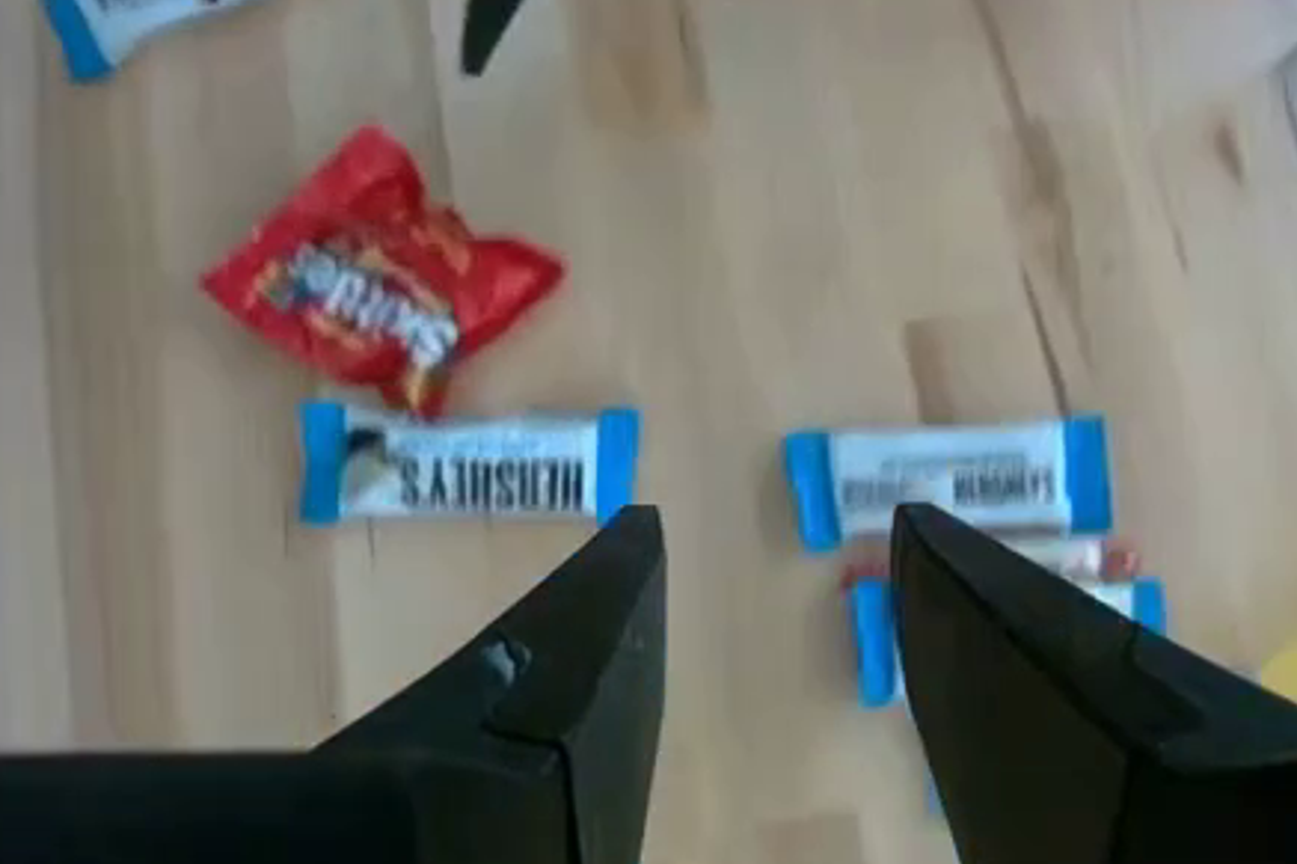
Q: Can you estimate how wide the crinkly red packet actually is?
Options: 156 millimetres | 74 millimetres
A: 74 millimetres
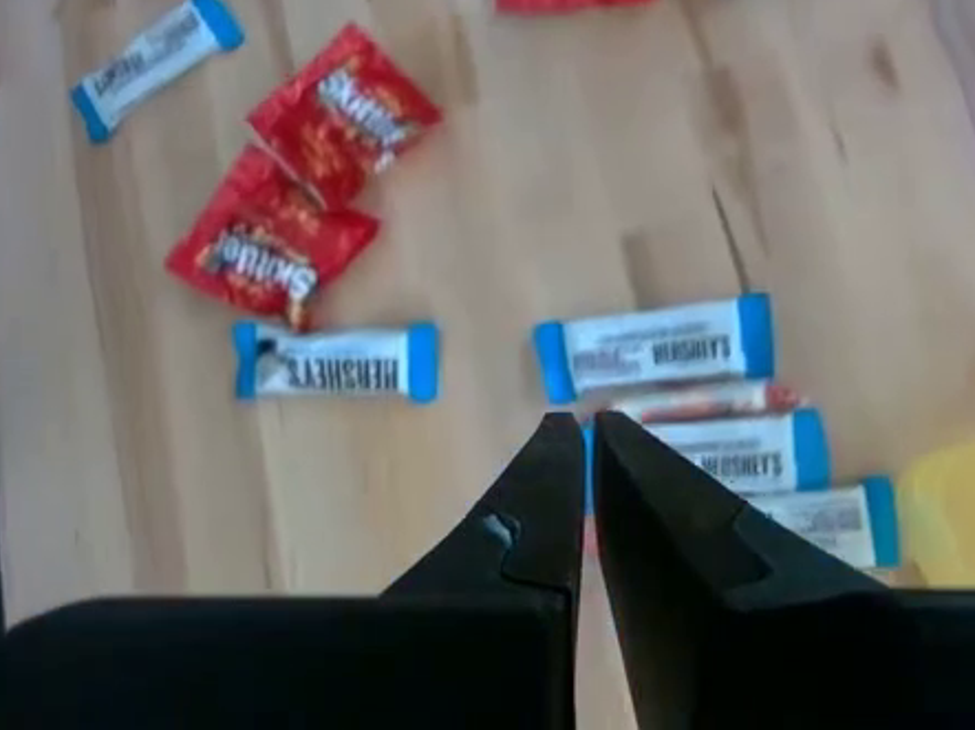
Q: Can you estimate how wide the red packet at (347, 115) actually is?
Options: 69 millimetres | 37 millimetres
A: 69 millimetres
